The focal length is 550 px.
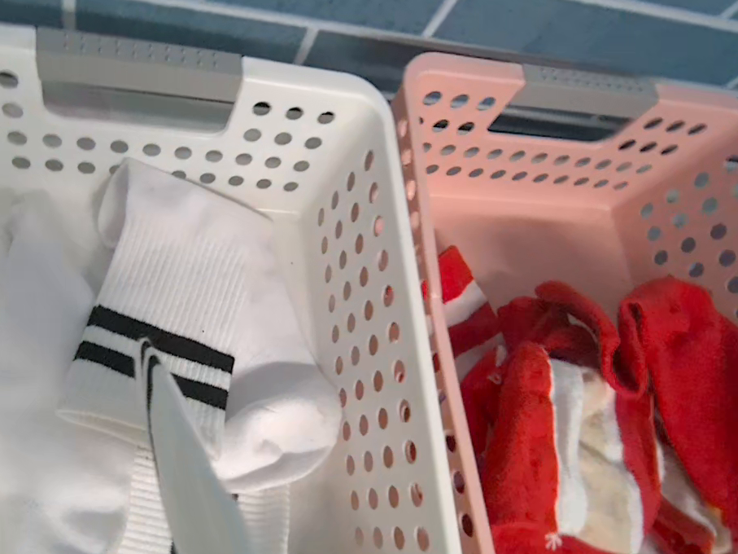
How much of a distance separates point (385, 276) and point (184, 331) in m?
0.096

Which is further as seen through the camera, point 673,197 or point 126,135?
point 673,197

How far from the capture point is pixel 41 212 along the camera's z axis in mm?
243

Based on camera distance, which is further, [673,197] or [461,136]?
[673,197]

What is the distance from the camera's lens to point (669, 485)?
296 mm

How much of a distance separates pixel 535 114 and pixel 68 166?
24.0 centimetres

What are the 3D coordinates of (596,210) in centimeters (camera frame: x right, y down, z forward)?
(14.0, -3.7, 41.6)

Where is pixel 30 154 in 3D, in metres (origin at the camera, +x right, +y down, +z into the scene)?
(-0.154, -0.054, 0.228)

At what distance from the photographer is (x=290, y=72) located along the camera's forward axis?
0.243 m

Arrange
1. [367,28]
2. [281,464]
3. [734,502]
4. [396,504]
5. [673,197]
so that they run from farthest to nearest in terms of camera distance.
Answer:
[673,197]
[367,28]
[734,502]
[281,464]
[396,504]

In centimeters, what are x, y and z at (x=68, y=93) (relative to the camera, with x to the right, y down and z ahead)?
(-12.2, -7.1, 20.9)

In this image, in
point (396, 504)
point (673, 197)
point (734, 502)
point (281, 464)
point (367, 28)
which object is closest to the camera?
point (396, 504)

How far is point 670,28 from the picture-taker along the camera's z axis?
378 millimetres

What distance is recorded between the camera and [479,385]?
0.940ft

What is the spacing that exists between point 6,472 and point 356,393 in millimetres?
160

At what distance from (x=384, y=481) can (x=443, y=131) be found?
0.578 feet

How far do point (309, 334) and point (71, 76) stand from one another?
0.162 m

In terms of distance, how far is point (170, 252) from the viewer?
25.4 centimetres

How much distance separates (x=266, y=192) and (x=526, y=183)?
0.543 ft

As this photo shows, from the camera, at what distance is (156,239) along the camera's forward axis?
251 millimetres

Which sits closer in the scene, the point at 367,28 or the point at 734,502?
the point at 734,502

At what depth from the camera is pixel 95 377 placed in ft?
0.712

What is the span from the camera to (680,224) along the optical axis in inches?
15.31
